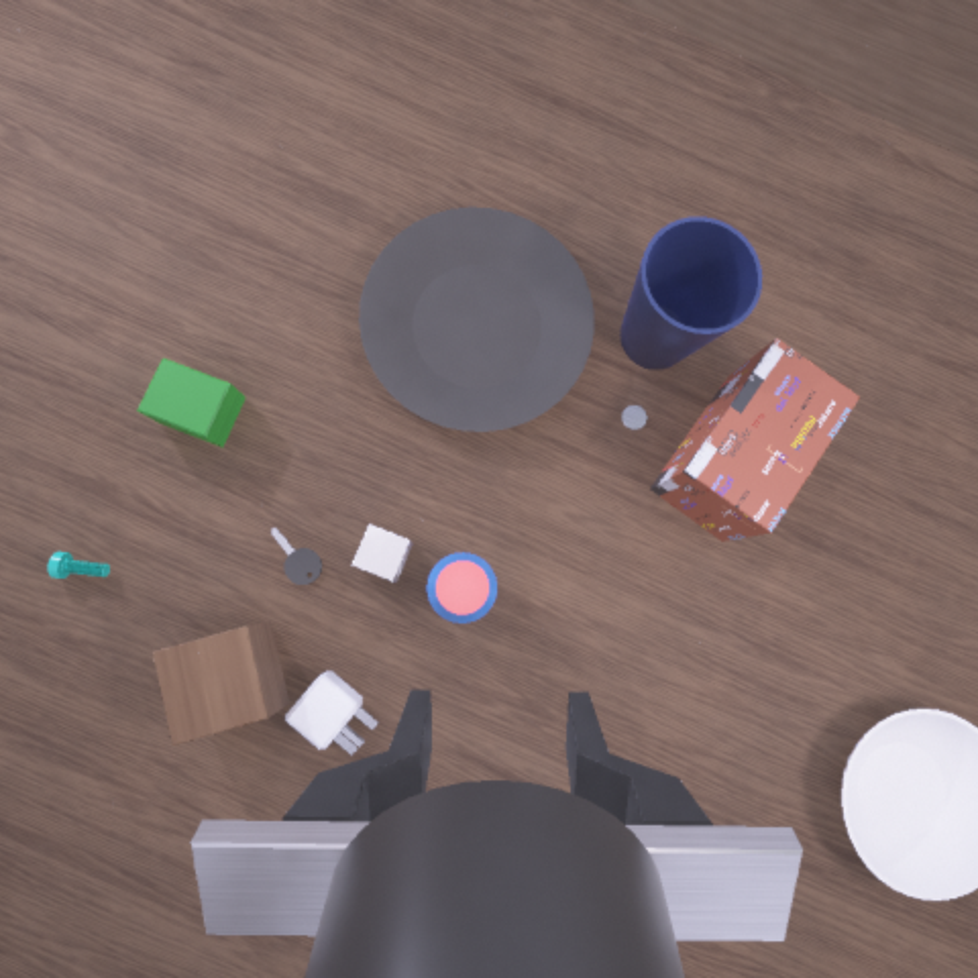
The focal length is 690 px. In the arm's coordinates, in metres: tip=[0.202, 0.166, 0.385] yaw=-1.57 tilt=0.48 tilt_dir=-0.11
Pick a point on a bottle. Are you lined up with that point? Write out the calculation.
Bottle: pixel (461, 587)
Where the gripper would land: (472, 631)
Offset right in the picture ≈ -0.009 m
Offset up in the picture ≈ 0.033 m
Picture right, in the arm's axes = (cos(yaw), sin(yaw)) = (cos(-1.57), sin(-1.57)) = (0.001, -1.000)
Picture up, in the arm's axes = (-sin(yaw), cos(yaw)) = (1.000, 0.001)
Move = offset right · picture right + offset up · picture up = -0.009 · (0.001, -1.000) + 0.033 · (1.000, 0.001) = (0.033, 0.009) m
Target = tip + move = (0.202, 0.166) + (0.033, 0.009) = (0.235, 0.175) m
Distance to move = √(0.033² + 0.009²) = 0.034 m
Lined up (within 0.02 m)? 0.034 ≥ 0.02, so no
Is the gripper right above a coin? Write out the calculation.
Coin: pixel (634, 416)
Where the gripper would land: (472, 631)
Offset right in the picture ≈ 0.125 m
Offset up in the picture ≈ 0.170 m
Picture right, in the arm's axes = (cos(yaw), sin(yaw)) = (cos(-1.57), sin(-1.57)) = (0.001, -1.000)
Picture up, in the arm's axes = (-sin(yaw), cos(yaw)) = (1.000, 0.001)
Move = offset right · picture right + offset up · picture up = 0.125 · (0.001, -1.000) + 0.170 · (1.000, 0.001) = (0.170, -0.125) m
Target = tip + move = (0.202, 0.166) + (0.170, -0.125) = (0.372, 0.041) m
Distance to move = √(0.170² + (-0.125)²) = 0.211 m
Lined up (within 0.02 m)? 0.211 ≥ 0.02, so no
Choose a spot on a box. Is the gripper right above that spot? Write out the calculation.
Box: pixel (754, 445)
Where the gripper would land: (472, 631)
Offset right in the picture ≈ 0.184 m
Offset up in the picture ≈ 0.131 m
Picture right, in the arm's axes = (cos(yaw), sin(yaw)) = (cos(-1.57), sin(-1.57)) = (0.001, -1.000)
Picture up, in the arm's axes = (-sin(yaw), cos(yaw)) = (1.000, 0.001)
Move = offset right · picture right + offset up · picture up = 0.184 · (0.001, -1.000) + 0.131 · (1.000, 0.001) = (0.131, -0.184) m
Target = tip + move = (0.202, 0.166) + (0.131, -0.184) = (0.333, -0.018) m
Distance to move = √(0.131² + (-0.184)²) = 0.226 m
Lined up (within 0.02 m)? 0.226 ≥ 0.02, so no
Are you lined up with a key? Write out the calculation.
Key: pixel (300, 563)
Where the gripper would land: (472, 631)
Offset right in the picture ≈ -0.128 m
Offset up in the picture ≈ 0.049 m
Picture right, in the arm's axes = (cos(yaw), sin(yaw)) = (cos(-1.57), sin(-1.57)) = (0.001, -1.000)
Picture up, in the arm's axes = (-sin(yaw), cos(yaw)) = (1.000, 0.001)
Move = offset right · picture right + offset up · picture up = -0.128 · (0.001, -1.000) + 0.049 · (1.000, 0.001) = (0.049, 0.128) m
Target = tip + move = (0.202, 0.166) + (0.049, 0.128) = (0.251, 0.294) m
Distance to move = √(0.049² + 0.128²) = 0.137 m
Lined up (within 0.02 m)? 0.137 ≥ 0.02, so no
